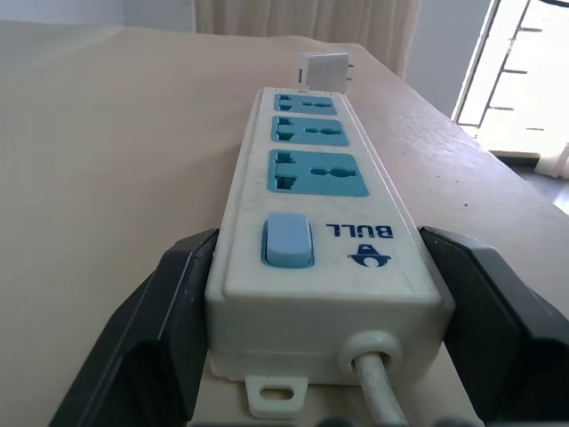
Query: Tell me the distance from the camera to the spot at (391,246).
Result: 3.6 in
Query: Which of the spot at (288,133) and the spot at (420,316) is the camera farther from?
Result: the spot at (288,133)
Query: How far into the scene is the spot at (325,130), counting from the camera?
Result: 6.6 in
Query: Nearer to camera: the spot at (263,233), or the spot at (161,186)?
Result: the spot at (263,233)
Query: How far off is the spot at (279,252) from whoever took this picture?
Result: 3.3 in
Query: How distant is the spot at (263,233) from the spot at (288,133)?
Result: 3.0 in
